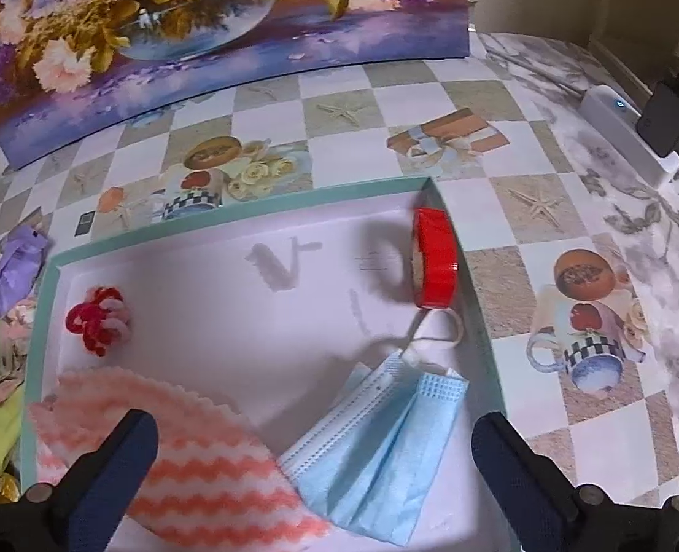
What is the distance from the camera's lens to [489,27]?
39.0 centimetres

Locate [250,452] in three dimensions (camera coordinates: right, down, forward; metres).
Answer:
(-0.042, 0.085, 0.164)

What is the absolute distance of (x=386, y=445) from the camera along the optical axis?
16.4 centimetres

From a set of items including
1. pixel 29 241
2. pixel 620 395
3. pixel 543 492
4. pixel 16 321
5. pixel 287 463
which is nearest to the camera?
pixel 543 492

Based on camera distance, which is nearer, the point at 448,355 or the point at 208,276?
the point at 448,355

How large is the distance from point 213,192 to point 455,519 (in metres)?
0.281

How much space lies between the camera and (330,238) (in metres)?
0.251

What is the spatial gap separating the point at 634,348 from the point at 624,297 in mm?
38

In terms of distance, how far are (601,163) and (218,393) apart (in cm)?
36.2

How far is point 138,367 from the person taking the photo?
21.8 centimetres

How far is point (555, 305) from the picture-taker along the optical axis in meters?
0.217

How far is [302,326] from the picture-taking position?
0.223 metres

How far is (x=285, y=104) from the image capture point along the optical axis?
12.92 inches

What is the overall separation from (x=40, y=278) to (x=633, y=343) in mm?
484

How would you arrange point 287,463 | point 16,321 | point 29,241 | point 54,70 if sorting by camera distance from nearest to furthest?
point 287,463, point 16,321, point 29,241, point 54,70

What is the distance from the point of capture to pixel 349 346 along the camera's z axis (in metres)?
0.215

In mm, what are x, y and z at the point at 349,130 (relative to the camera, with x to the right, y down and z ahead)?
(10, -122, 300)

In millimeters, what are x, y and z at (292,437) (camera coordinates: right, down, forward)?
(-25, 88, 192)

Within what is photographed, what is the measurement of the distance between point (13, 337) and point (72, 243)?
0.342 ft

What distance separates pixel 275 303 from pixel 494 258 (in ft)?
0.478

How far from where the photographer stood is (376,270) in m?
0.237

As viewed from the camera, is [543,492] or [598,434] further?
[598,434]

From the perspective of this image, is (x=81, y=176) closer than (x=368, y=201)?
No
